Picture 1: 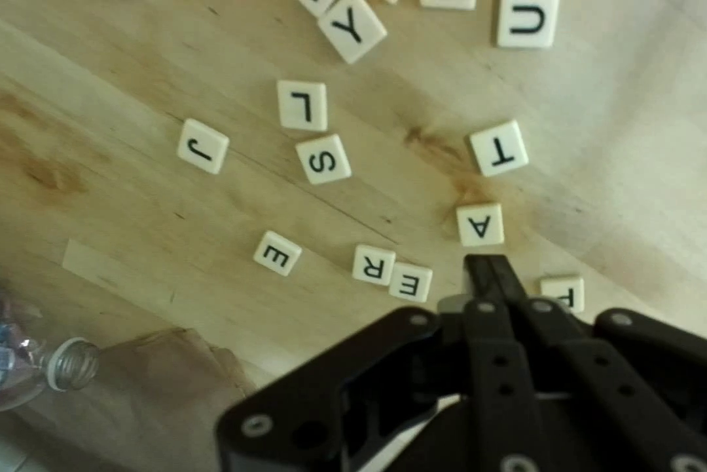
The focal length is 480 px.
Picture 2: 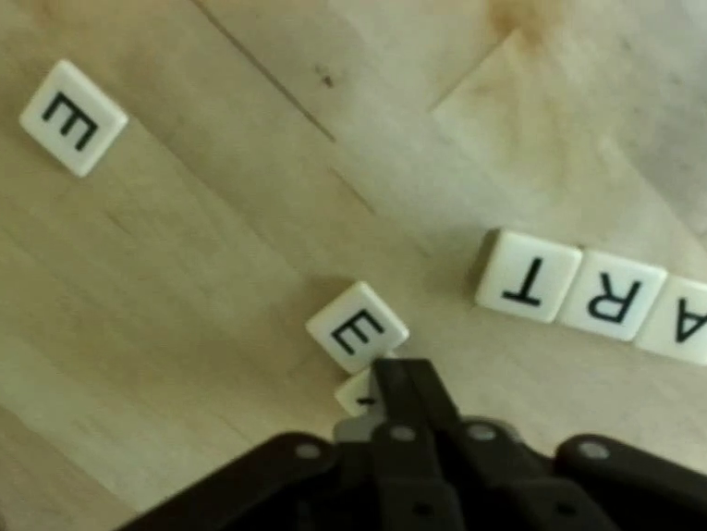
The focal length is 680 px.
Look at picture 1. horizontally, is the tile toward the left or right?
Right.
